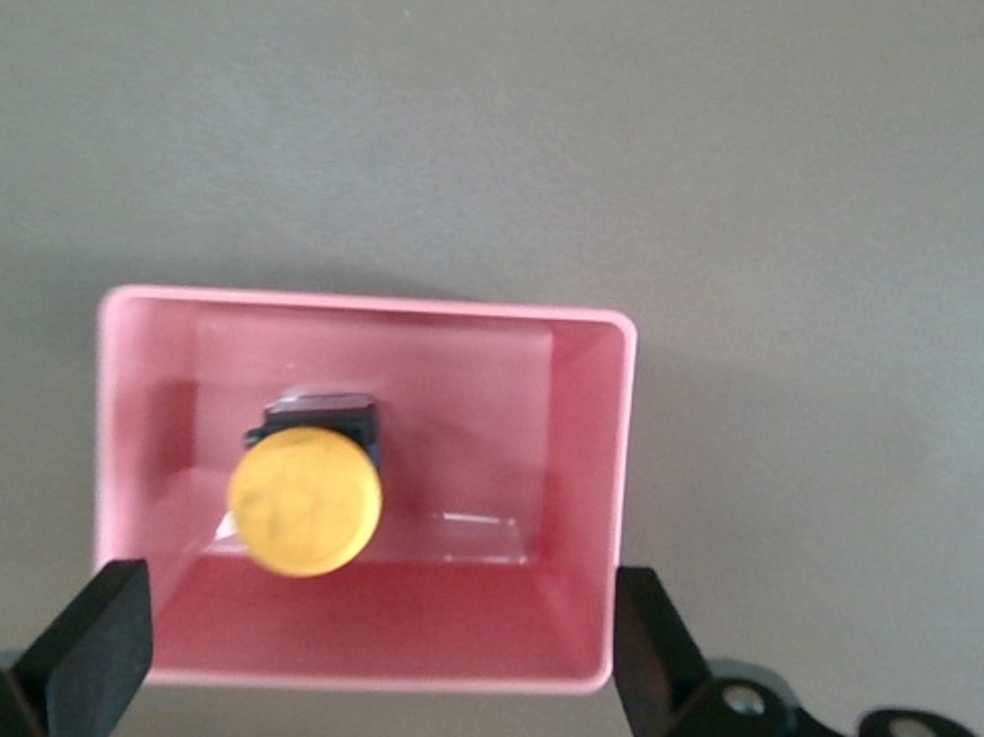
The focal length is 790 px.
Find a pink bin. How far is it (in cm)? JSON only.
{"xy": [479, 589], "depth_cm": 27.8}
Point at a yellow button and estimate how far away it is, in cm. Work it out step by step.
Location: (306, 487)
Edge pixels: (229, 501), (379, 501)
Size in the image = 379 - 229 = 150 px
True size ≈ 3.9 cm
Distance from the camera = focal length * true size / size in the image = 790 * 3.9 / 150 = 20.5 cm
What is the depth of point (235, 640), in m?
0.239
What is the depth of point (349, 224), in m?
0.283
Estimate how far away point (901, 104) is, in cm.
29.3
